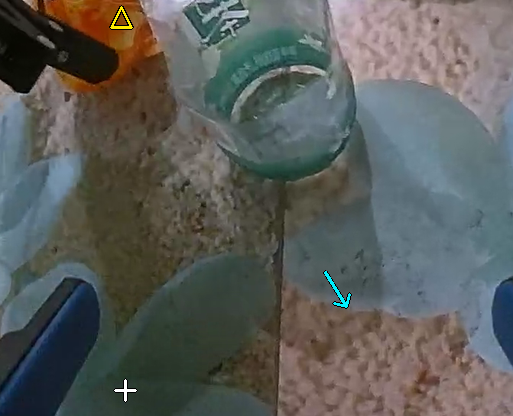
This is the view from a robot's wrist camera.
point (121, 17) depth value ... 20.6 cm
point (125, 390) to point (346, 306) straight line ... 10.3 cm
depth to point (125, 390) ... 19.2 cm
